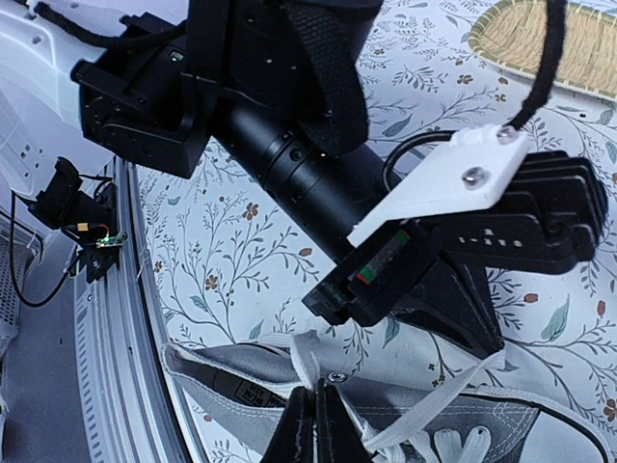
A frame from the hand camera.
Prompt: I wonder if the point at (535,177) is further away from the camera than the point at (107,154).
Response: No.

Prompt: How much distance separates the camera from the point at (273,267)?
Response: Around 27 cm.

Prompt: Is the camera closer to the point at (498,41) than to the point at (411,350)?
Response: No.

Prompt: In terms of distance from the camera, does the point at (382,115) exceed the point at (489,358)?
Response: Yes.

